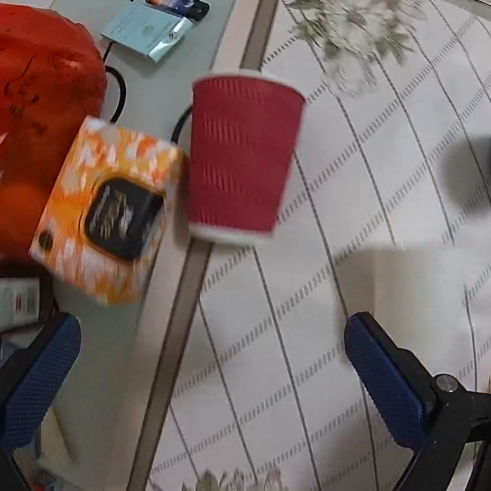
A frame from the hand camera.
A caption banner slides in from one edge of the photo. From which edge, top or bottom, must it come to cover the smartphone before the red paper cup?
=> top
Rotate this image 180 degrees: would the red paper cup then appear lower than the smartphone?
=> no
